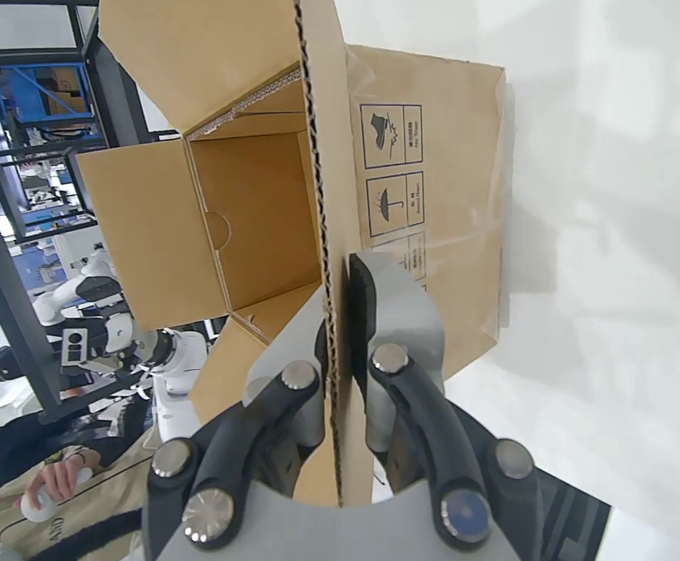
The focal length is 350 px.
What depth would a depth sensor at the camera report for pixel 228,503, in centimeters?
=> 6.4 centimeters
Is pixel 458,53 less than 70 centimeters away from where the picture was taken?
=> Yes
Distance from camera: which is greater, pixel 614,134 or pixel 543,316?
=> Pixel 543,316
What distance is pixel 635,58 from the camera at, in centimeters?
=> 20.0 centimeters
distance pixel 103,206 and pixel 677,24
(in centimeters)
=> 48.2 centimeters
How far away from the viewer does pixel 103,206 sit, in centimeters?
=> 34.4 centimeters
